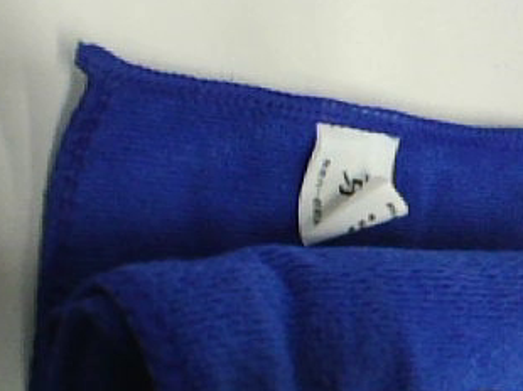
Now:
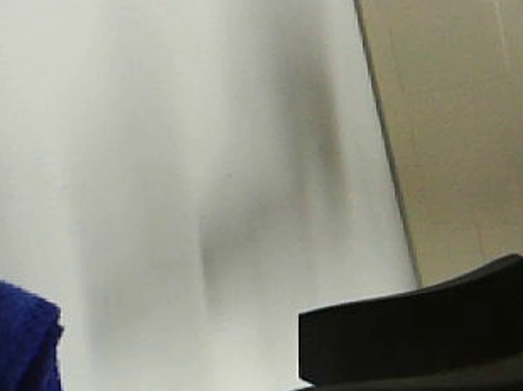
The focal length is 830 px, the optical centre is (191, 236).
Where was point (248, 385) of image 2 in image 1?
out of view
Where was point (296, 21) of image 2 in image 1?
out of view
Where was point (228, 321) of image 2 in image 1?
out of view
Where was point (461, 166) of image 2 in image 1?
out of view
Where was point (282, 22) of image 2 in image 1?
out of view
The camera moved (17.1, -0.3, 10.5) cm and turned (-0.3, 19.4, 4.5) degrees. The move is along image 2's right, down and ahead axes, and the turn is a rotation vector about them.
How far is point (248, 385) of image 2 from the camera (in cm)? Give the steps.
In image 1: out of view, so can't triangulate
Estimated depth ≈ 31.9 cm
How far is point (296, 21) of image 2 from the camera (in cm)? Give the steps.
In image 1: out of view, so can't triangulate
Estimated depth ≈ 35.1 cm
